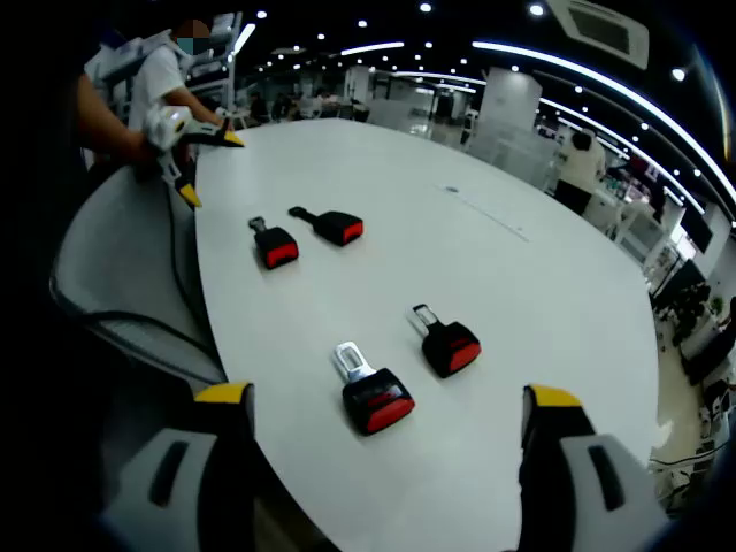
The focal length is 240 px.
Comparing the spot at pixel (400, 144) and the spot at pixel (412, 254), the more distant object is the spot at pixel (400, 144).
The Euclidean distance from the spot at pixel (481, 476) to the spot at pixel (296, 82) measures 575.9 centimetres.
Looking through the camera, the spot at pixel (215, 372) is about 19.5 centimetres away.
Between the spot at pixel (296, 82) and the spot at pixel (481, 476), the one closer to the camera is the spot at pixel (481, 476).
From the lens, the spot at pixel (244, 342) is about 23.0 centimetres away.
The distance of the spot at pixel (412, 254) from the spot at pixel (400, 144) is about 77.6 centimetres.
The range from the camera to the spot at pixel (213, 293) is 27.1 centimetres.
